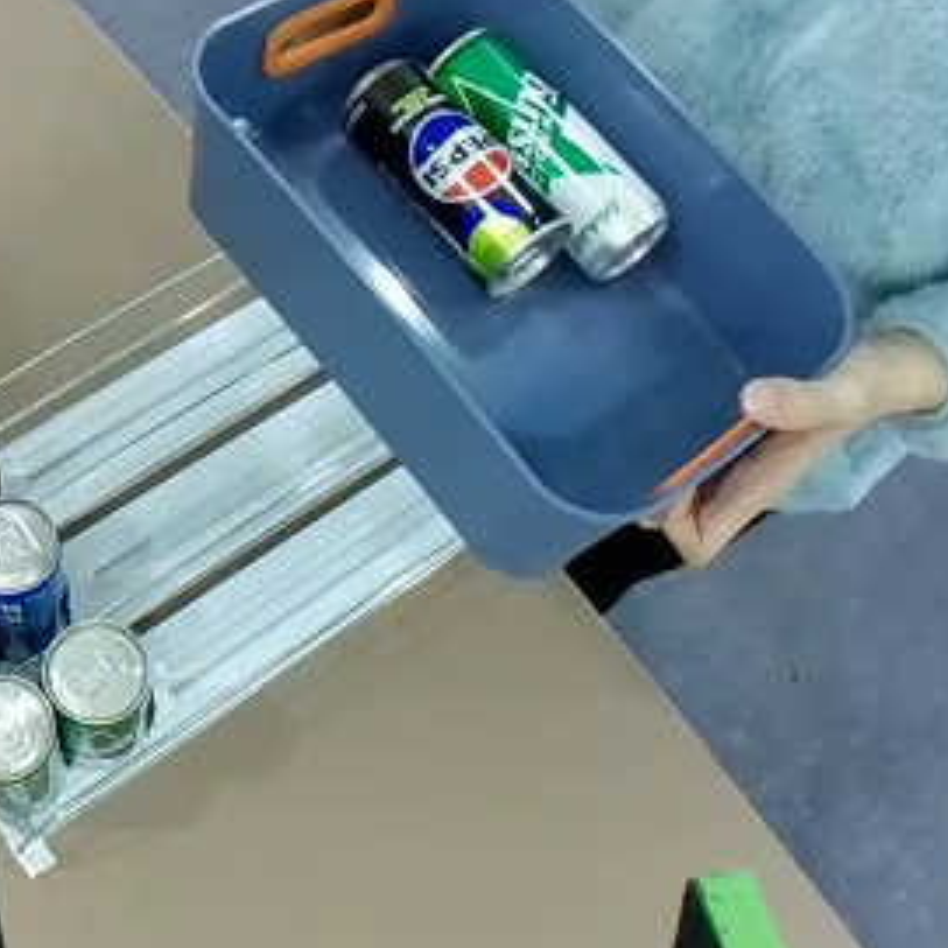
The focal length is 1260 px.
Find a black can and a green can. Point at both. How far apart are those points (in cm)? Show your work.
Black can: at (439, 155), depth ≈ 57.2 cm
Green can: at (617, 218), depth ≈ 56.7 cm
Gap across the image ≈ 8.9 cm
Depth gap = 57.2 - 56.7 = 0.5 cm
Distance = √(gap across the image² + depth gap²) = √(8.9² + 0.5²) = 8.9 cm
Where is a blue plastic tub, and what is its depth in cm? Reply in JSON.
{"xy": [554, 411], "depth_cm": 59.2}
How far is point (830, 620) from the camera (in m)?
1.860
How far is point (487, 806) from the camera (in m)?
0.741
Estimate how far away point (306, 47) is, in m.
0.567
